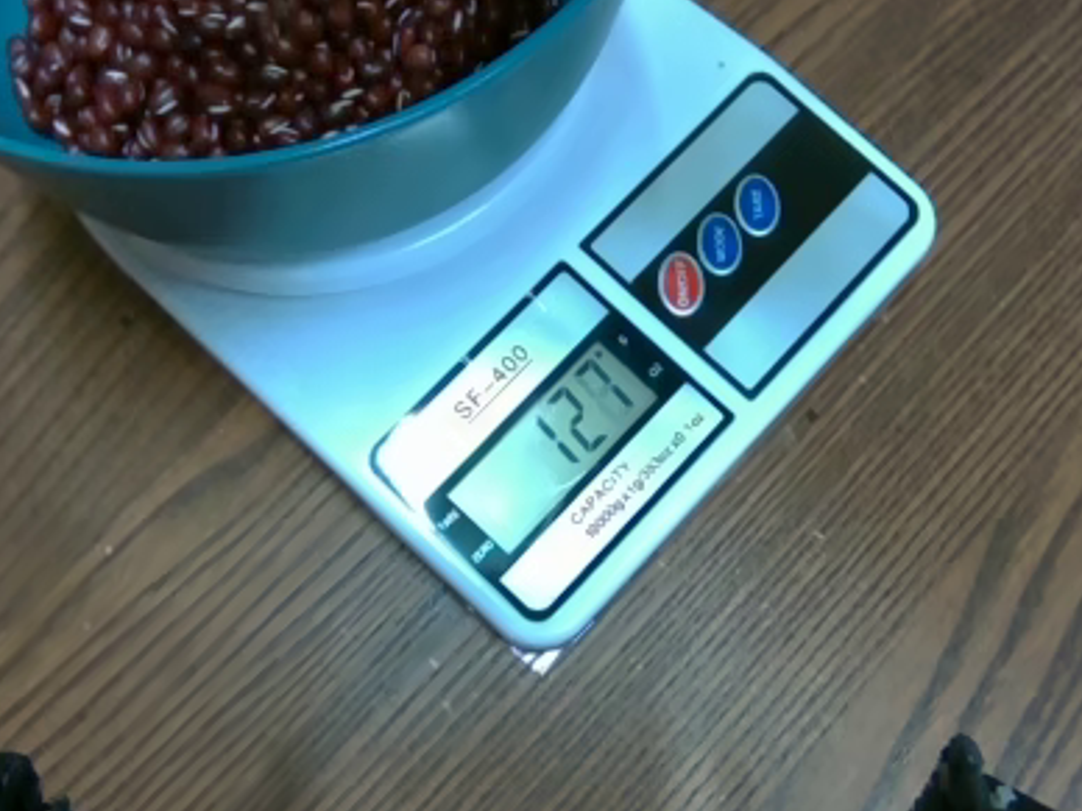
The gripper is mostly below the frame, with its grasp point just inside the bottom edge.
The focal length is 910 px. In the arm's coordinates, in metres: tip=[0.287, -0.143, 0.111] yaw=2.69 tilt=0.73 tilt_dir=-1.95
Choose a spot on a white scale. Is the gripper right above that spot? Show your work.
White scale: pixel (771, 190)
Where the gripper would land: (522, 770)
Error right in the image ≈ 0.062 m
Error up in the image ≈ 0.138 m
Image right, in the arm's axes = (cos(yaw), sin(yaw)) = (cos(2.69), sin(2.69)) = (-0.900, 0.436)
Image up, in the arm's axes = (-sin(yaw), cos(yaw)) = (-0.436, -0.900)
Move = error right · image right + error up · image up = 0.062 · (-0.900, 0.436) + 0.138 · (-0.436, -0.900) = (-0.116, -0.097) m
Goal = tip + move = (0.287, -0.143) + (-0.116, -0.097) = (0.171, -0.240) m
Distance to move = √((-0.116)² + (-0.097)²) = 0.151 m
Lined up (within 0.02 m)? 0.151 ≥ 0.02, so no
